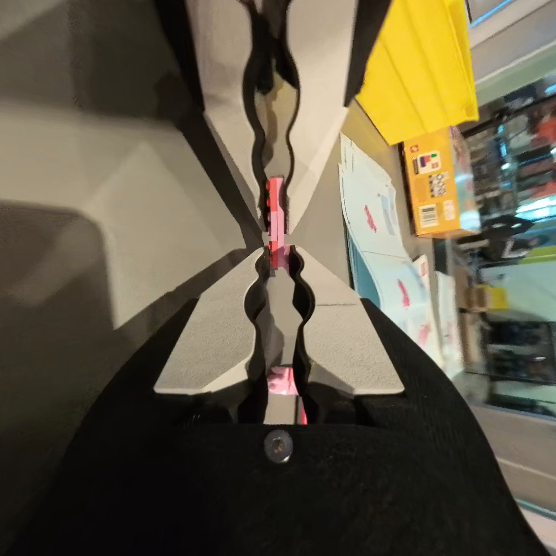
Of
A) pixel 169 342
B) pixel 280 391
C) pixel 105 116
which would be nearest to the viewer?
pixel 169 342

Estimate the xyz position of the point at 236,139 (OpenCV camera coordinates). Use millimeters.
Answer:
(-20, -65, 115)

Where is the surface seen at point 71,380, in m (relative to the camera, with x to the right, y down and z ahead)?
(-0.076, 0.037, 0.093)

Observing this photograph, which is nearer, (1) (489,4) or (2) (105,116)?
(2) (105,116)

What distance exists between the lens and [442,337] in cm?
45.3

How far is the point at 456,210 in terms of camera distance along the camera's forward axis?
0.36 m

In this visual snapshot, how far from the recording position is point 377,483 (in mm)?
46

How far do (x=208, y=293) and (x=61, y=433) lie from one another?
2.74 inches

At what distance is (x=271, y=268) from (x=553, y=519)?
14.705 ft

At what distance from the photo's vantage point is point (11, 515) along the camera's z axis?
81 millimetres

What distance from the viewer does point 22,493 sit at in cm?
8.2

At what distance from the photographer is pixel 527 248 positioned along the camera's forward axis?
4.12 m

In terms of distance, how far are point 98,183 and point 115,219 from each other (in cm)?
1.6

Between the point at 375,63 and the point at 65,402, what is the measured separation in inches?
14.05

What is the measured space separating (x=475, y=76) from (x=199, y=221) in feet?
11.92

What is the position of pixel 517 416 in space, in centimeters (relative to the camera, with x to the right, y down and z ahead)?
(279.1, 161.3, 291.4)

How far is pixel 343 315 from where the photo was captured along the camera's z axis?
88mm

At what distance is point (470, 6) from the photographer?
2198mm

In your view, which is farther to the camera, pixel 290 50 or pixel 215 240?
pixel 215 240

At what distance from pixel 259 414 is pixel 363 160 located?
288 mm

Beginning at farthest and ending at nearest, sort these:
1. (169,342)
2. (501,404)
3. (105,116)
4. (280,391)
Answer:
(501,404) > (280,391) > (105,116) > (169,342)

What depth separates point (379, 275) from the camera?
0.23 metres

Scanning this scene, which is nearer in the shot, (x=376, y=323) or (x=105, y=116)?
(x=376, y=323)
